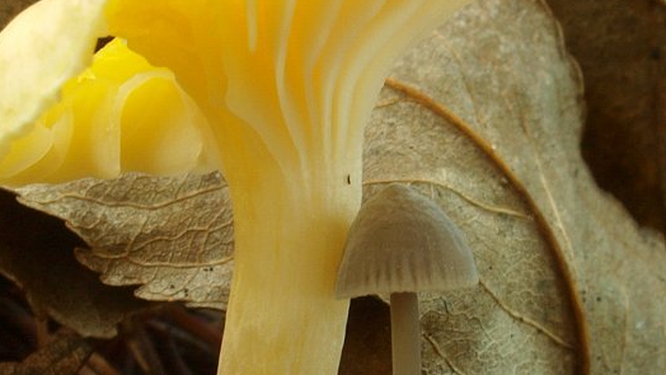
> which is nearer, the small gray mushroom @ (399,271) or the dry brown leaf @ (151,231)
The small gray mushroom sits closer.
> which is nearer, the spot at pixel (431,173) or the yellow mushroom @ (266,108)
The yellow mushroom @ (266,108) sits closer.
> which is nearer, the spot at pixel (582,359) or the spot at pixel (636,98)
The spot at pixel (582,359) sits closer.
> how far the small gray mushroom @ (399,271) from the spot at pixel (636,98)
Around 3.0 inches.
